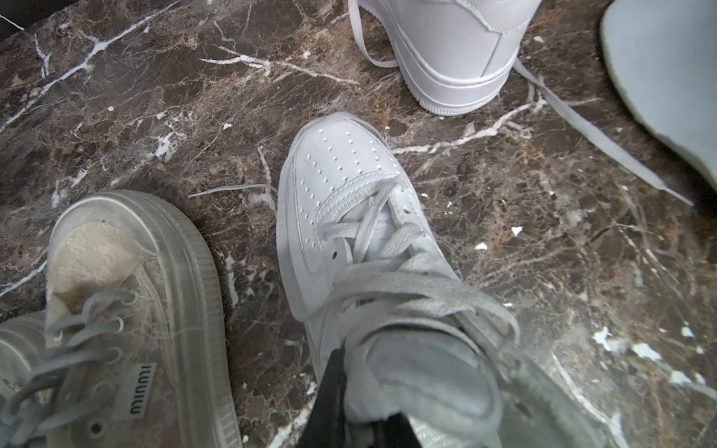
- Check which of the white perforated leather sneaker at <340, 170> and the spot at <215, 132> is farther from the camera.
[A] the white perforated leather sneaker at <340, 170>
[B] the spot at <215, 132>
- [B]
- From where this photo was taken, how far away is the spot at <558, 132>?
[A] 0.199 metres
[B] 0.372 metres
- [A]
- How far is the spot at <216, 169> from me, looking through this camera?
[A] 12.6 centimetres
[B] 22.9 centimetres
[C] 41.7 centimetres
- [B]
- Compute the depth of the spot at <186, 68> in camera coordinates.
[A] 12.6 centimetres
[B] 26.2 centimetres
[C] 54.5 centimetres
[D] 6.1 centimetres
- [B]
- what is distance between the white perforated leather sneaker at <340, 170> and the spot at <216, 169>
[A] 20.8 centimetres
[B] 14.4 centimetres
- [B]
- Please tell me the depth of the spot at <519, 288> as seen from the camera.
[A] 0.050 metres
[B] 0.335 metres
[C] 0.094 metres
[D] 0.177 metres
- [D]
